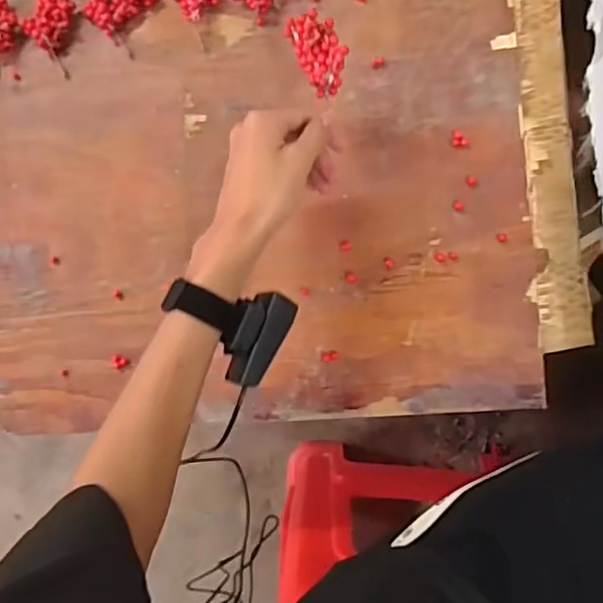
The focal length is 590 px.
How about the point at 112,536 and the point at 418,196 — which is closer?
the point at 112,536

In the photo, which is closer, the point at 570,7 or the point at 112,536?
the point at 112,536

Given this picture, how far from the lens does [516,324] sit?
1.720 ft

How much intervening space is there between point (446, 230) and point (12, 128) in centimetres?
43.9

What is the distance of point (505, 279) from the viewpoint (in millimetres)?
525

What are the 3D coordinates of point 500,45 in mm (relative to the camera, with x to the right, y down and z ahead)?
(175, -226, 532)

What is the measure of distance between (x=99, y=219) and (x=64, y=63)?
0.162m

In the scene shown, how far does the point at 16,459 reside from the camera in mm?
1086

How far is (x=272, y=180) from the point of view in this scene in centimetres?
42.0

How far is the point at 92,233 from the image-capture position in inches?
22.32

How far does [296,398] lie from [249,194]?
207mm

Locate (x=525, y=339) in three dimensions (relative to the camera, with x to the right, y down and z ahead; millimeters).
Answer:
(195, 33, 523)

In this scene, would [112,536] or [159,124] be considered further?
[159,124]

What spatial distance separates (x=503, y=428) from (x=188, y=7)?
0.787 metres

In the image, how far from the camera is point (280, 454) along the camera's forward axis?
101.2 cm

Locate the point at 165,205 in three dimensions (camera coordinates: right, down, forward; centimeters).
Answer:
(-12.9, -9.1, 55.6)

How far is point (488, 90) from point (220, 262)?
0.299 meters

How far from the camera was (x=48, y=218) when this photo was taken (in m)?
0.578

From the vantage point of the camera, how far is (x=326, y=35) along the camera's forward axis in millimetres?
476

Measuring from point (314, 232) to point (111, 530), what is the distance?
1.004 feet

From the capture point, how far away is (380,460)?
1.008m
